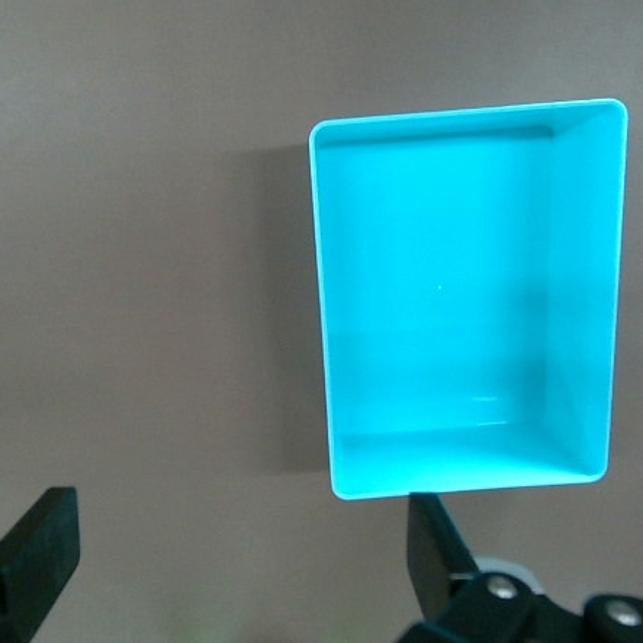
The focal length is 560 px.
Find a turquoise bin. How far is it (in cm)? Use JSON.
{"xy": [466, 225], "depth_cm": 54.1}
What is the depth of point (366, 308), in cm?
56.0
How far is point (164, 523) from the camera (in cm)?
61.5
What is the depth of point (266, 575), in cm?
63.0
